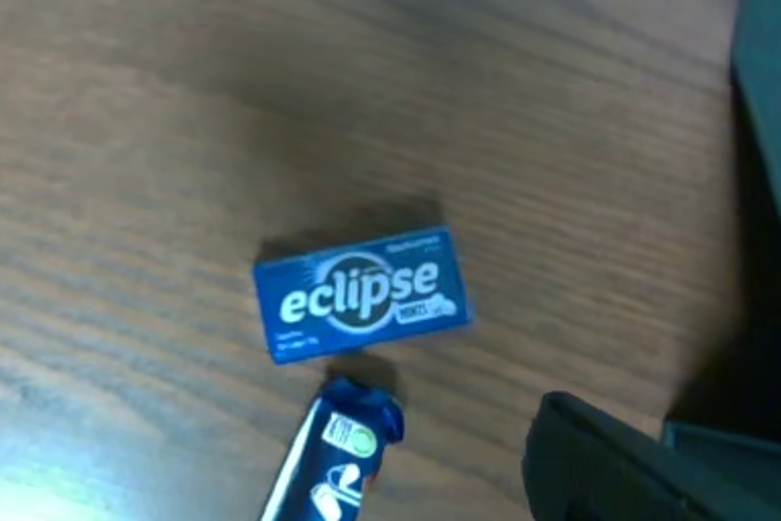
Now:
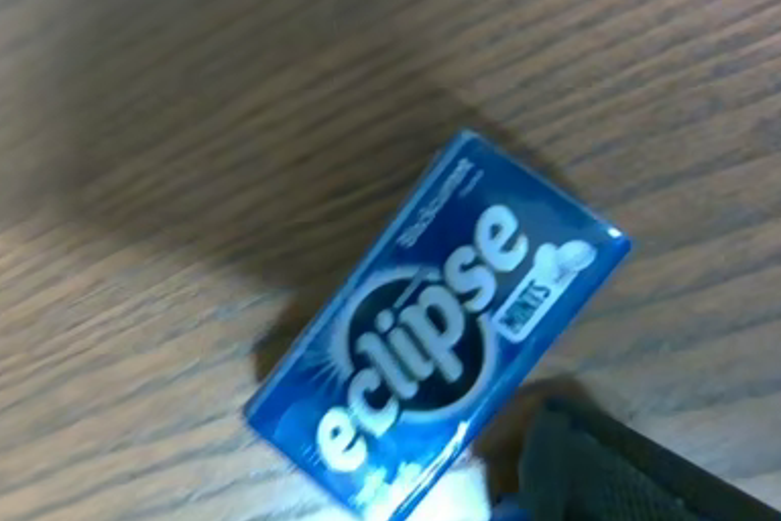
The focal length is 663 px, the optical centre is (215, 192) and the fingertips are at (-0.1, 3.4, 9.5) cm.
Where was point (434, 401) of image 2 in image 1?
[347, 320]
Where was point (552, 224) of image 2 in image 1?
[449, 287]
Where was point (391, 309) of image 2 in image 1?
[360, 270]
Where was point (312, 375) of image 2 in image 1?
[303, 271]
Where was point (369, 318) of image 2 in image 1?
[348, 266]
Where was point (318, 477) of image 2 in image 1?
[270, 315]
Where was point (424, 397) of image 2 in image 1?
[344, 315]
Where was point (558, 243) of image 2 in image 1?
[445, 296]
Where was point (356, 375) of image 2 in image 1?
[323, 285]
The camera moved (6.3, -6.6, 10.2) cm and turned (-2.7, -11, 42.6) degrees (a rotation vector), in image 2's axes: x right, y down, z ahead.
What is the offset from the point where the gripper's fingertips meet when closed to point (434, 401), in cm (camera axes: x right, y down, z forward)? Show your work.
In image 1: (347, 320)
Lens distortion: small
Without the rotation = (347, 320) rotated by (2.7, 11, -42.6) degrees = (519, 120)
Disparity in y = 120 − 401 = -281 px
Pixels from centre = 120 − 192 = -72 px
Depth = (focal length × move down − pixels from centre × move ahead) / disparity = (663 × (-6.6) − (-72) × 10.2) / (-281) = (-4375.8 − (-734.4)) / (-281) = -3641.4 / (-281) = 13.0 cm
Right of the camera = (x − centre x) × depth / focal length = (434 − 215) × 13.0 / 663 = 4.3 cm
Down from the camera = (y − centre y) × depth / focal length = (401 − 192) × 13.0 / 663 = 4.1 cm
Offset = (right, down, depth) − fingertips = (4.3, 4.1, 13.0) − (-0.1, 3.4, 9.5) = (4.4, 0.7, 3.5) cm
Between the fingers? no
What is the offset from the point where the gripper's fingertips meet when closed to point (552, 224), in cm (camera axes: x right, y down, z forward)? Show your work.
In image 1: (449, 287)
Lens distortion: small
Without the rotation = (449, 287) rotated by (2.7, 11, -42.6) degrees = (585, 17)
Disparity in y = 17 − 224 = -207 px
Pixels from centre = 17 − 192 = -175 px
Depth = (focal length × move down − pixels from centre × move ahead) / disparity = (663 × (-6.6) − (-175) × 10.2) / (-207) = (-4375.8 − (-1785)) / (-207) = -2590.8 / (-207) = 12.5 cm
Right of the camera = (x − centre x) × depth / focal length = (552 − 215) × 12.5 / 663 = 6.4 cm
Down from the camera = (y − centre y) × depth / focal length = (224 − 192) × 12.5 / 663 = 0.6 cm
Offset = (right, down, depth) − fingertips = (6.4, 0.6, 12.5) − (-0.1, 3.4, 9.5) = (6.5, -2.8, 3.0) cm
Between the fingers? no
